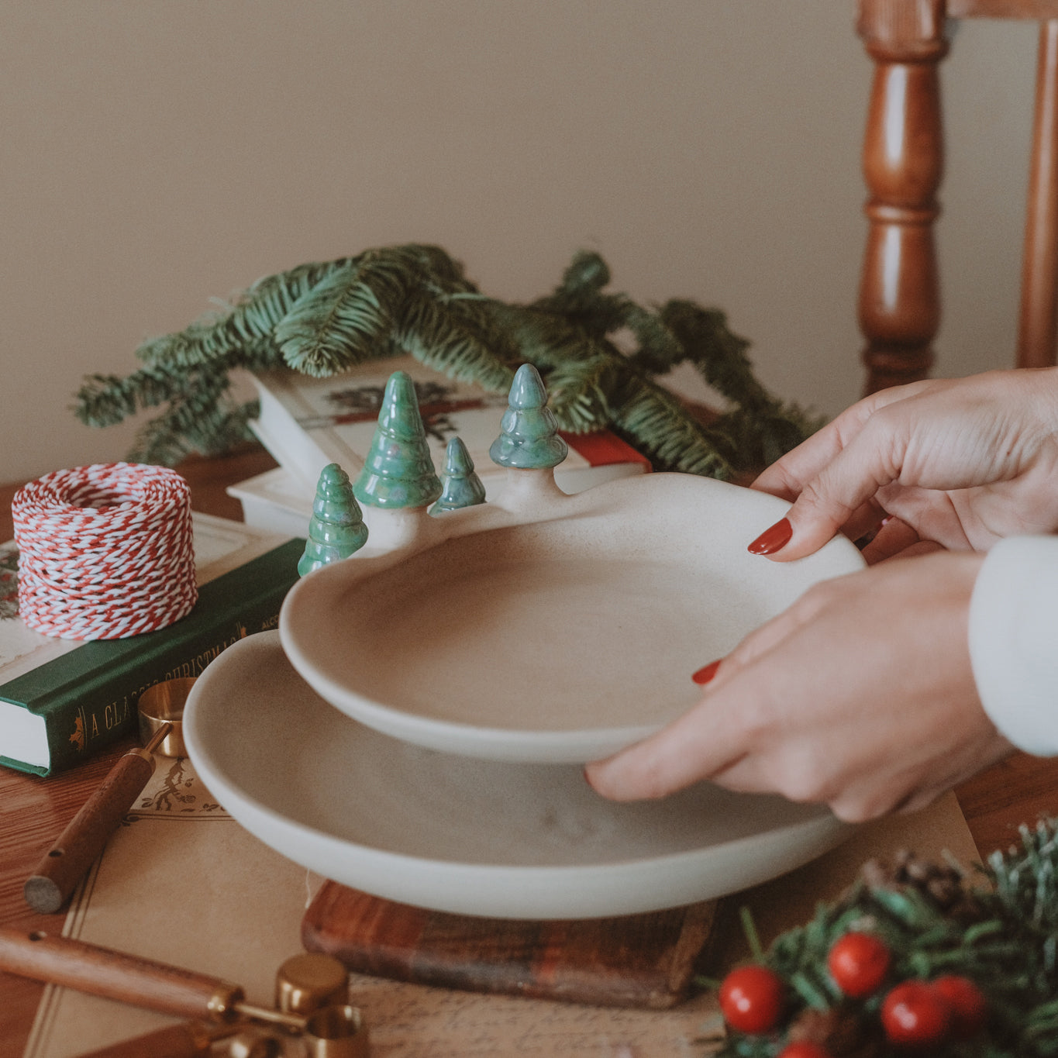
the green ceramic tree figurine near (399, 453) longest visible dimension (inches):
2.1
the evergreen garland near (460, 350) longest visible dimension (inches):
16.6
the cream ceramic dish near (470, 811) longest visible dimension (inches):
9.2
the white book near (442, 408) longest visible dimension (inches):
8.7
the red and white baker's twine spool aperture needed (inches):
3.2
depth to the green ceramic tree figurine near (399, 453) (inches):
26.5
